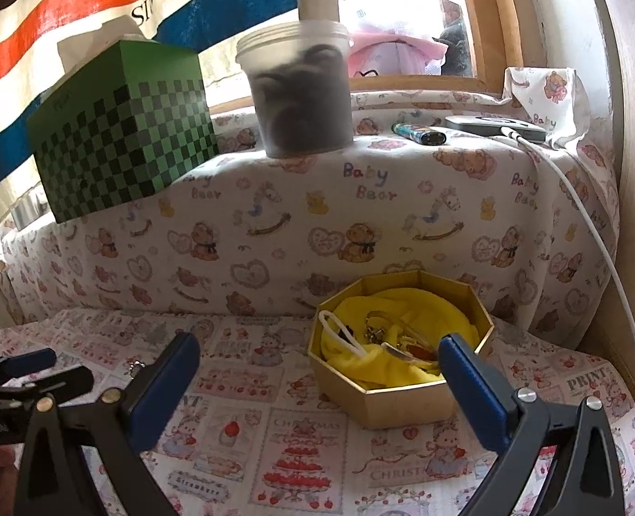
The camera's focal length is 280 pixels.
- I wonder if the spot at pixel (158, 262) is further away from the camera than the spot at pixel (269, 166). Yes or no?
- yes
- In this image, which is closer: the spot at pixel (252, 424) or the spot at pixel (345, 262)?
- the spot at pixel (252, 424)
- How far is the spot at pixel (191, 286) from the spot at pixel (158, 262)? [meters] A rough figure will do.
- 0.04 m
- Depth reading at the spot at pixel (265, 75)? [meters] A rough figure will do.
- 0.17 m
